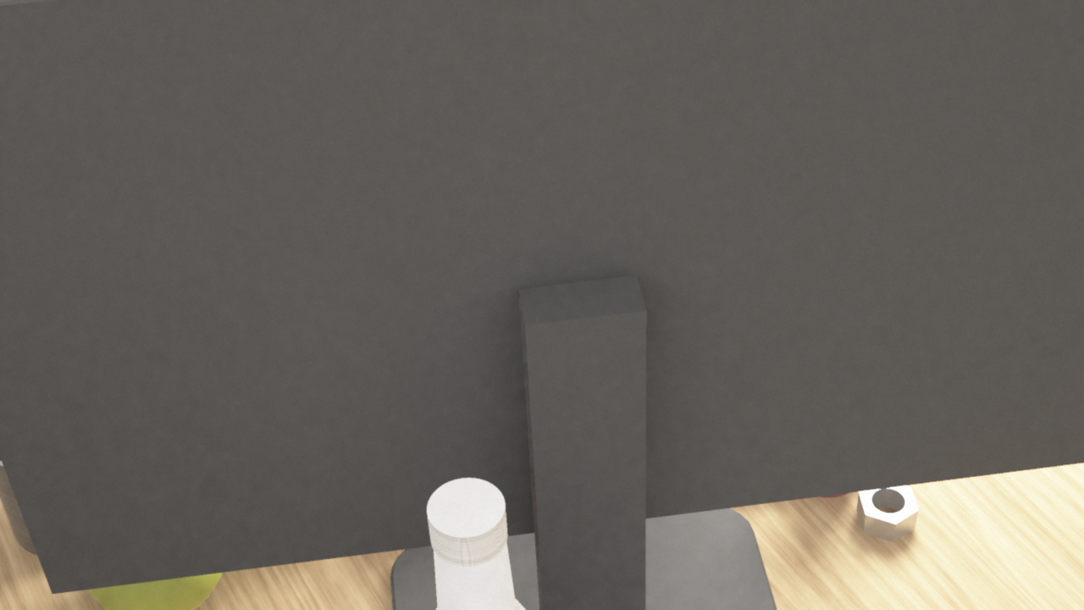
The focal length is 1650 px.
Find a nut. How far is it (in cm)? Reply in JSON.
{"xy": [885, 521], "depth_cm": 98.4}
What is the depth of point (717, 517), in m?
1.000
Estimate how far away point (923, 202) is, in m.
0.754
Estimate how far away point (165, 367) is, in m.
0.760
